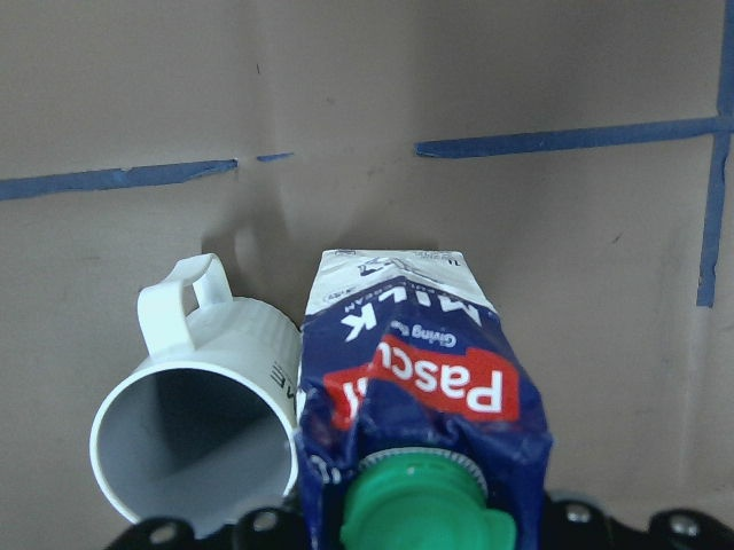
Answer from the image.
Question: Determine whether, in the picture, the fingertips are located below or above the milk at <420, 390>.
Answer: The fingertips appear below the milk at <420, 390> in the picture.

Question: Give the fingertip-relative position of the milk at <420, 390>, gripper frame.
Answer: The fingertips need to go 0.1 centimetres right, 3.3 centimetres up and 2.6 centimetres back.

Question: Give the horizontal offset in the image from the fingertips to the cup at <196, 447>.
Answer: About 9.8 centimetres left, I think.

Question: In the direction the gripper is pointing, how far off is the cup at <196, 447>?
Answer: Close to 9.7 centimetres.

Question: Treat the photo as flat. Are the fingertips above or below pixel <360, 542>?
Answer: In the photo, the fingertips are above pixel <360, 542>.

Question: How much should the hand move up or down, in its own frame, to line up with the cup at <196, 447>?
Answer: The TCP, moving up or down in the gripper's own frame to center on the cup at <196, 447>, needs to go 3.7 centimetres down.

